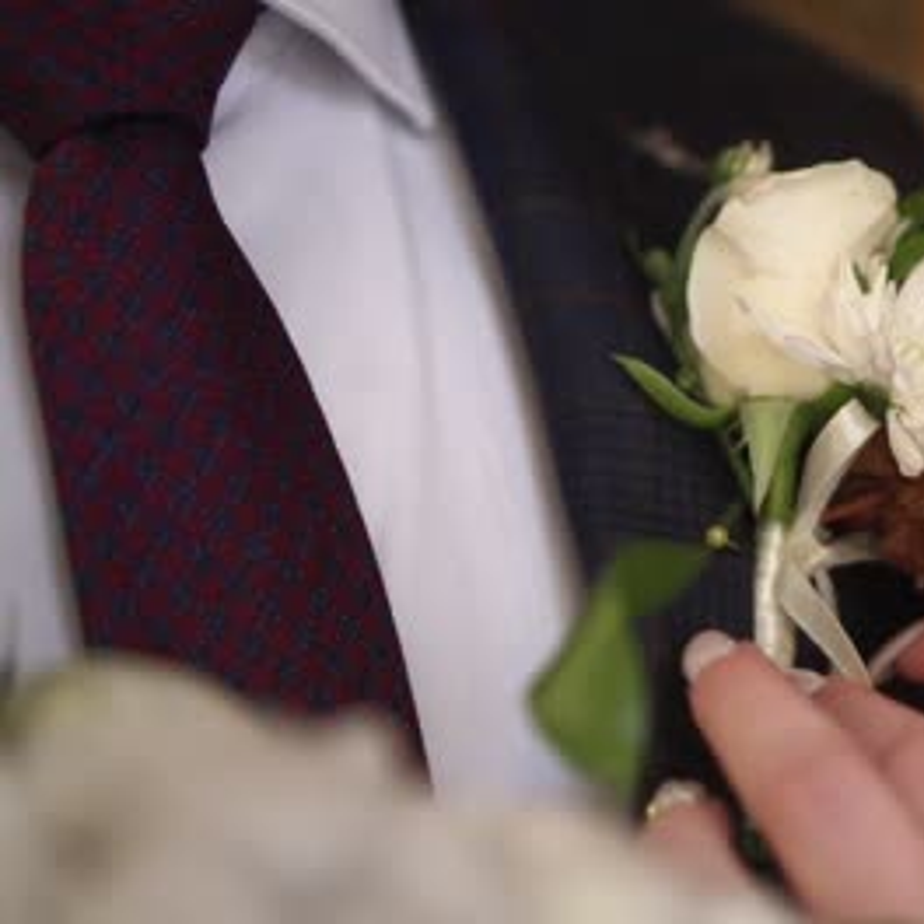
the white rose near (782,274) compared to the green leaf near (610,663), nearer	green leaf
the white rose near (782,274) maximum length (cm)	5.1
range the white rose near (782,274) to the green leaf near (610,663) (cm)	12.2
